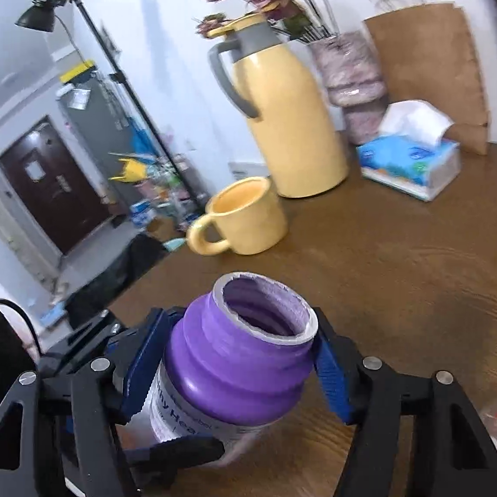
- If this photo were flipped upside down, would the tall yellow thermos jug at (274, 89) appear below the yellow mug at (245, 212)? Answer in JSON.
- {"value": "yes"}
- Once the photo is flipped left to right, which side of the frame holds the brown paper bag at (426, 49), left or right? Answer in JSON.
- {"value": "left"}
